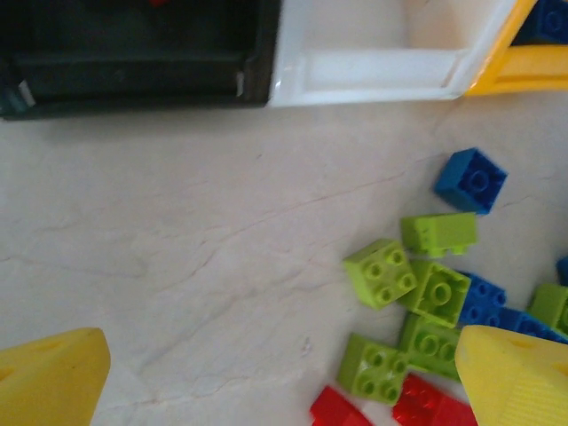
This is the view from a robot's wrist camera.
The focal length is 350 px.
<question>Determine the displacement, expressed in the gripper frame, that brings the fingertips to the blue brick seen at (545, 26).</question>
<answer>7.2 in right / 3.3 in up / 7.9 in forward.</answer>
<question>Which is closer, the blue lego seen at (470, 182) or the longer lime brick seen at (379, 271), to the gripper fingertips?</question>
<answer>The longer lime brick.</answer>
